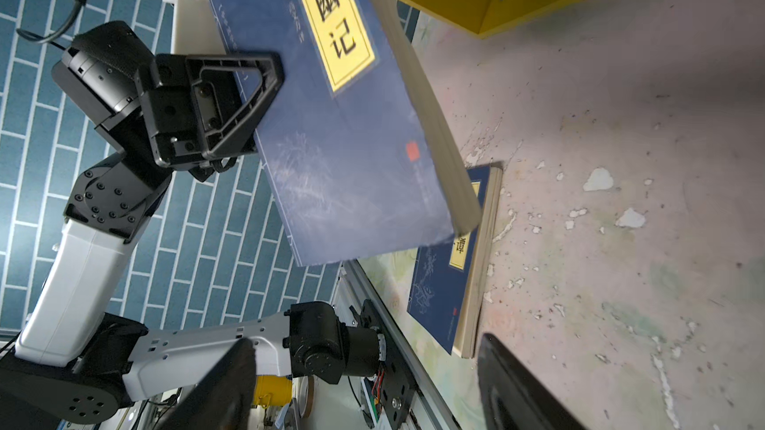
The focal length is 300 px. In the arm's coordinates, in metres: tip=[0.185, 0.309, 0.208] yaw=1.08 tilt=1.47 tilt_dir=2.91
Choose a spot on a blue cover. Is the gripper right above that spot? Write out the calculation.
Blue cover: at (343, 149)
Going straight down, the gripper lands at: (729, 406)
Error right in the picture ≈ 0.011 m (as if seen from straight overhead; perspective puts the point's pixel left of the landing spot)
Error up in the picture ≈ 0.079 m
Picture right, in the arm's axes = (cos(yaw), sin(yaw)) = (cos(1.08), sin(1.08)) = (0.471, 0.882)
Picture up, in the arm's axes = (-sin(yaw), cos(yaw)) = (-0.882, 0.471)
Move = error right · picture right + error up · picture up = 0.011 · (0.471, 0.882) + 0.079 · (-0.882, 0.471) = (-0.064, 0.047) m
Target = tip + move = (0.185, 0.309) + (-0.064, 0.047) = (0.121, 0.356) m
Length of the move = √((-0.064)² + 0.047²) = 0.079 m
Lined up (within 0.02 m)? 0.079 ≥ 0.02, so no
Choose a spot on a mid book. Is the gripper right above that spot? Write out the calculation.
Mid book: at (449, 275)
Going straight down, the gripper lands at: (729, 406)
Error right in the picture ≈ -0.153 m
Error up in the picture ≈ 0.147 m
Picture right, in the arm's axes = (cos(yaw), sin(yaw)) = (cos(1.08), sin(1.08)) = (0.471, 0.882)
Picture up, in the arm's axes = (-sin(yaw), cos(yaw)) = (-0.882, 0.471)
Move = error right · picture right + error up · picture up = -0.153 · (0.471, 0.882) + 0.147 · (-0.882, 0.471) = (-0.202, -0.066) m
Target = tip + move = (0.185, 0.309) + (-0.202, -0.066) = (-0.017, 0.243) m
Length of the move = √((-0.202)² + (-0.066)²) = 0.213 m
Lined up (within 0.02 m)? 0.213 ≥ 0.02, so no
